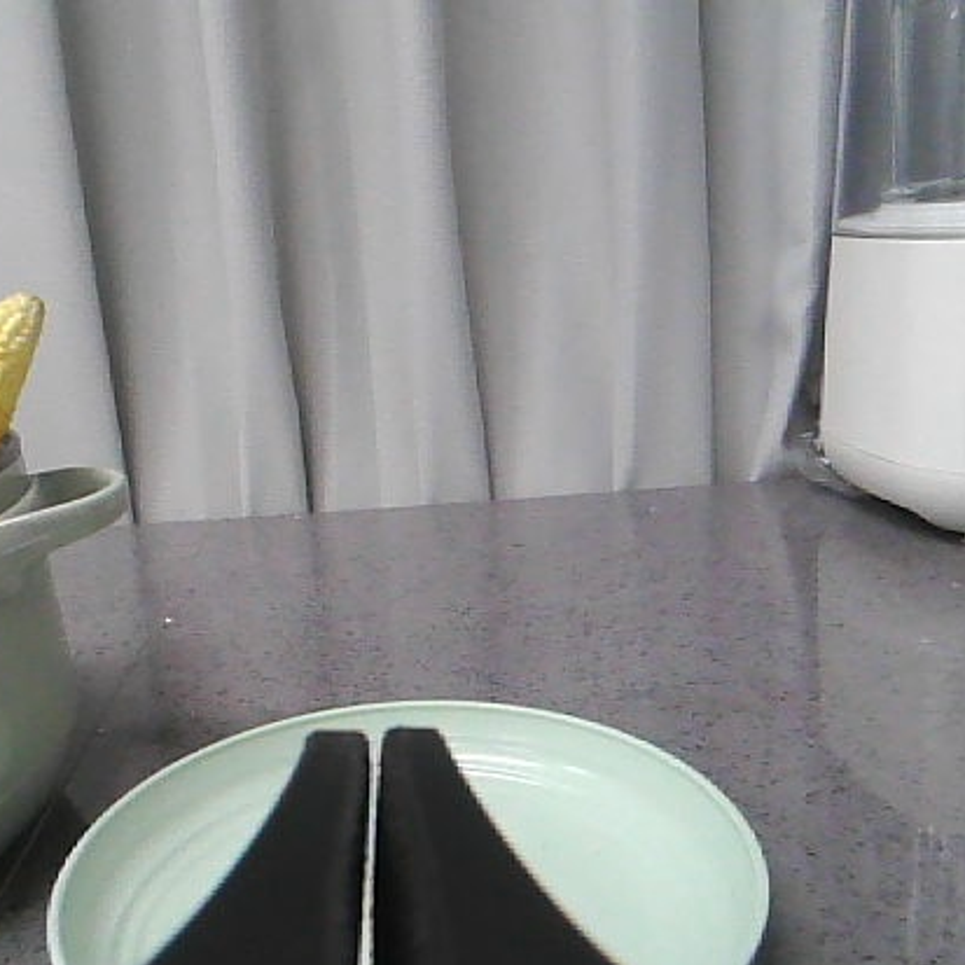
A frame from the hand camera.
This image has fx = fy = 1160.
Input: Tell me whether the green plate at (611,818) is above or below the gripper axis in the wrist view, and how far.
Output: Down: 14.6 cm
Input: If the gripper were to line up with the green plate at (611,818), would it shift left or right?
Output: Right
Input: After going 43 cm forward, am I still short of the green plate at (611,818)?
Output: No
